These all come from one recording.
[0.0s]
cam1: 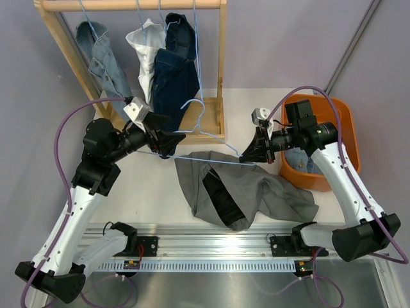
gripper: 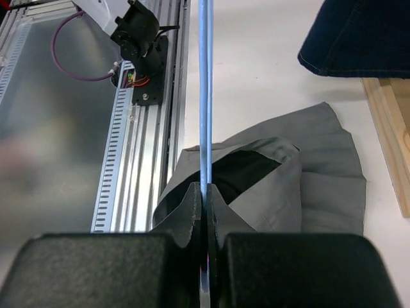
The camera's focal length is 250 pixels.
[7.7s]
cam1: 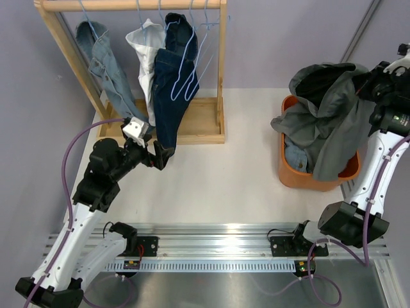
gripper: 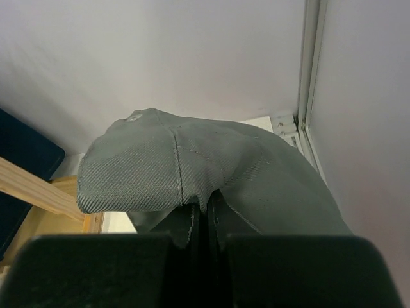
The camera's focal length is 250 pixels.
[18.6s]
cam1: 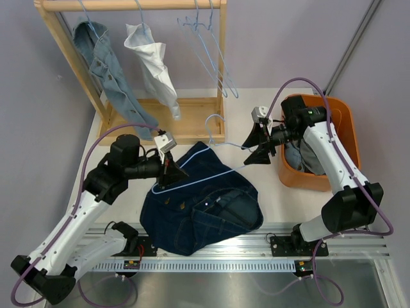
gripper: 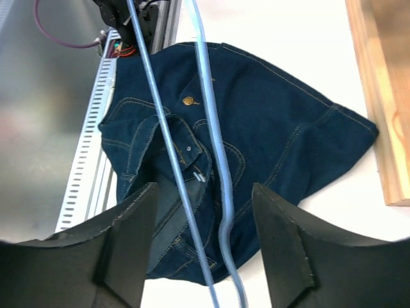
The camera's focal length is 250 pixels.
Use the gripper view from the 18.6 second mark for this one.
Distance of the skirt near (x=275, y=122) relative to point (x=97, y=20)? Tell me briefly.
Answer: The distance is about 51.7cm.
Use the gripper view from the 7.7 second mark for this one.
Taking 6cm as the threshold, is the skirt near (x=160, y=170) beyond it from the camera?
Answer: Yep.
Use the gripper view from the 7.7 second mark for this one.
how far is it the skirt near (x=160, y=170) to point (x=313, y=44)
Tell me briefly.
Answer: It comes to 50.1cm.
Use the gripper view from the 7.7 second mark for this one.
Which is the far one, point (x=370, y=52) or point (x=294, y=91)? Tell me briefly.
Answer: I think point (x=294, y=91).
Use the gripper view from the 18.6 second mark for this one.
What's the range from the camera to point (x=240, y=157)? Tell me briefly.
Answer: Approximately 41.7cm.
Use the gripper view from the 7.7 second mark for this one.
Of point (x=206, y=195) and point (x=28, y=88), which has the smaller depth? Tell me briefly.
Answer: The nearer one is point (x=206, y=195).
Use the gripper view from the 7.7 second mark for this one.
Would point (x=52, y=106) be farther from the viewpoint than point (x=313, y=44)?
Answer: Yep.
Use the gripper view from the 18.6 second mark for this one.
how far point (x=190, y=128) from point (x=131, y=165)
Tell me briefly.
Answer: Looks like 11.2cm.
